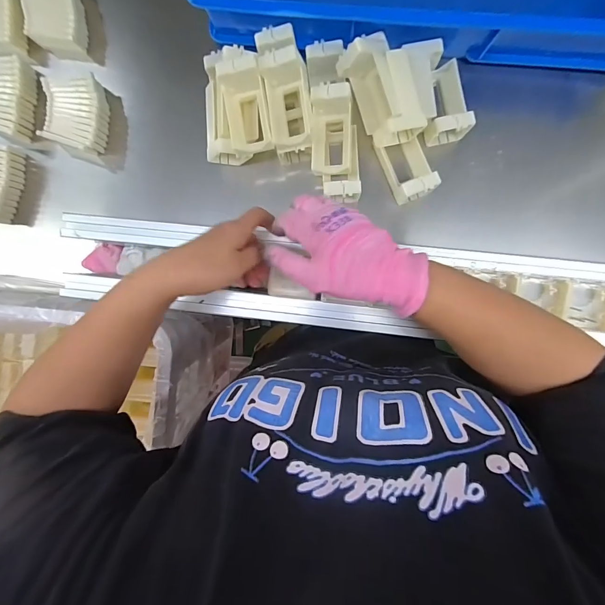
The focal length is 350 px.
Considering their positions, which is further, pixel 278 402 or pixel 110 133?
pixel 110 133

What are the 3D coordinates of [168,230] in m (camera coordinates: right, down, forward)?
(-0.198, -0.107, 0.506)

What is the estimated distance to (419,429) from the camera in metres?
0.24

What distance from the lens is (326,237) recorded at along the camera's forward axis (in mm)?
288

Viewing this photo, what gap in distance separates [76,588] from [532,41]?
74.2 centimetres

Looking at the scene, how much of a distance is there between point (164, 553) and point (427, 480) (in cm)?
15.0

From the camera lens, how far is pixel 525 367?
27.7 centimetres

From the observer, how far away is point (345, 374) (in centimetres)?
30.4

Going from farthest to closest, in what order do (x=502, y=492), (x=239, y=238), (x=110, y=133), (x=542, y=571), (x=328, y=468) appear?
(x=110, y=133)
(x=239, y=238)
(x=328, y=468)
(x=502, y=492)
(x=542, y=571)

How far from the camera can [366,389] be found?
275 millimetres

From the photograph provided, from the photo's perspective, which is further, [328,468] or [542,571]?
[328,468]

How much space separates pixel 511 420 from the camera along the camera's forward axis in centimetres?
26.1

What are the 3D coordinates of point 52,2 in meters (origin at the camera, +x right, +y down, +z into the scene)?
(-0.365, -0.437, 0.476)

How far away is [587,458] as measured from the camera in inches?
9.15

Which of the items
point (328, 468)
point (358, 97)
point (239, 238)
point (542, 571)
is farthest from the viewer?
point (358, 97)

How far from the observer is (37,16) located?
0.48 meters

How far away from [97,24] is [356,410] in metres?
0.70

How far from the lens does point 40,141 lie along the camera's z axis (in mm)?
550

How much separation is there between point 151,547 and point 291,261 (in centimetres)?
21.4

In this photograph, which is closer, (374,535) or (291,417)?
(374,535)

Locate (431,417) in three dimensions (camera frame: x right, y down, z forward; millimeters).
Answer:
(87, 77, 248)

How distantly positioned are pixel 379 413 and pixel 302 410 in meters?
0.05

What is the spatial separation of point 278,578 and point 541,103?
64.7 centimetres
